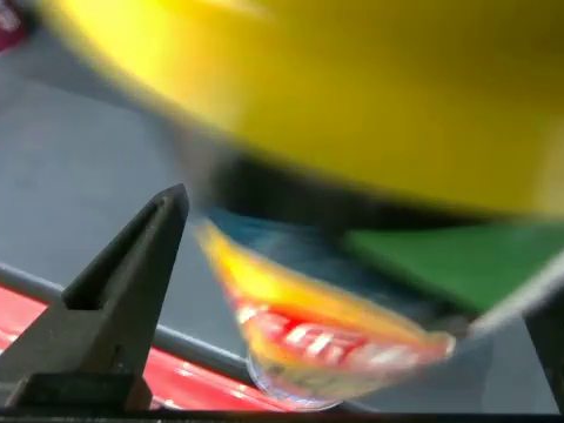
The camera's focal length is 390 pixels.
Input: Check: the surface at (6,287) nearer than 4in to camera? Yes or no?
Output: no
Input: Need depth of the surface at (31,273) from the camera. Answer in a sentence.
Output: In camera coordinates, the surface at (31,273) has a depth of 23cm.
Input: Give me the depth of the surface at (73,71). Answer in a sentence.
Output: The camera is separated from the surface at (73,71) by 34cm.
